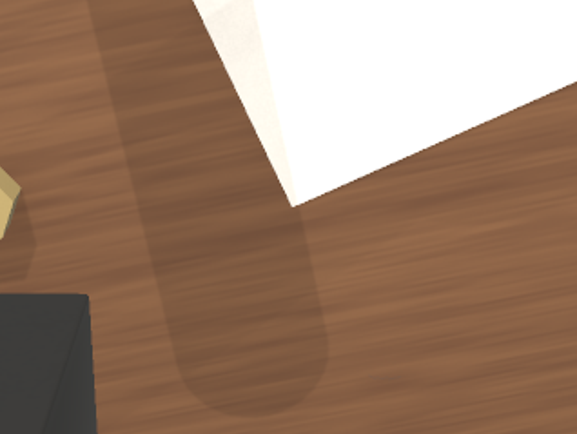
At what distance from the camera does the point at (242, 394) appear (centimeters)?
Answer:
25.4 cm.
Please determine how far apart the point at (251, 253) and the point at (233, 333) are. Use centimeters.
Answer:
2.6 cm.
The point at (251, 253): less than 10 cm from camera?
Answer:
Nope.
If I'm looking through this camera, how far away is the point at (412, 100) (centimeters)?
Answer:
22.3 cm.
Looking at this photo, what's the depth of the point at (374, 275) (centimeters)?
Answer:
24.3 cm.
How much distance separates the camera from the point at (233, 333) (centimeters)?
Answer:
24.6 cm.
